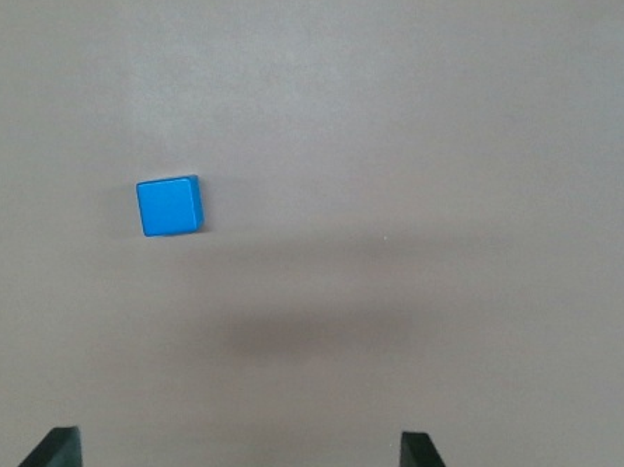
> Say the depth of the spot at (254,358).
22.3 in.
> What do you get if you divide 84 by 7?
84 divided by 7 is 12.
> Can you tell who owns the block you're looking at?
No, I can't tell who owns it from a photo.
> How far away does the spot at (145,261) sit from the point where this was shot?
I'd say 21.4 in.
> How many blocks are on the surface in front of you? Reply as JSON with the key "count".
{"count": 1}
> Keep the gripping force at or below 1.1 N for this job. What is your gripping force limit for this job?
1.1 N
> closer to camera: the spot at (523,428) or the spot at (70,34)?
The spot at (70,34) is nearer.
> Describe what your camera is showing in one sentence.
A small blue block sits on a plain greyish surface, with the dark tips of a gripper visible at the bottom edge.
> How far away from the viewer does the blue block at (170,206) sit?
The depth is 19.4 in.
